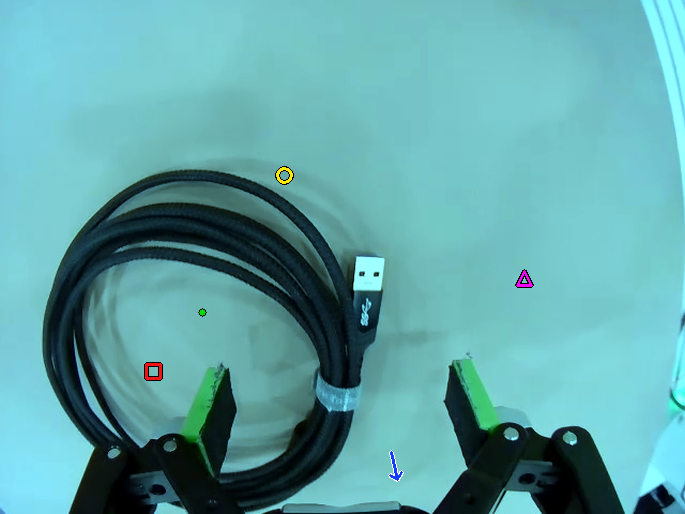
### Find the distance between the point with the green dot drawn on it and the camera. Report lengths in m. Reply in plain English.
The distance between the lens and the point with the green dot drawn on it is 0.154 m.

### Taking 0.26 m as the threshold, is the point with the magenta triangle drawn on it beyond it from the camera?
no

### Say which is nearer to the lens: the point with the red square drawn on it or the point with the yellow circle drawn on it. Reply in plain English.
Of the two, the point with the red square drawn on it and the point with the yellow circle drawn on it, the one nearest the camera is the point with the yellow circle drawn on it.

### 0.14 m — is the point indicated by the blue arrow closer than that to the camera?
no

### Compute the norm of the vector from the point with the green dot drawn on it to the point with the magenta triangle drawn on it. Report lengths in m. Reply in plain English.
Straight-line distance, the point with the green dot drawn on it to the point with the magenta triangle drawn on it: 0.136 m.

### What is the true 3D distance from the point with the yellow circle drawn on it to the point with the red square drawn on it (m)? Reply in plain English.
distance from the point with the yellow circle drawn on it to the point with the red square drawn on it is roughly 0.109 m

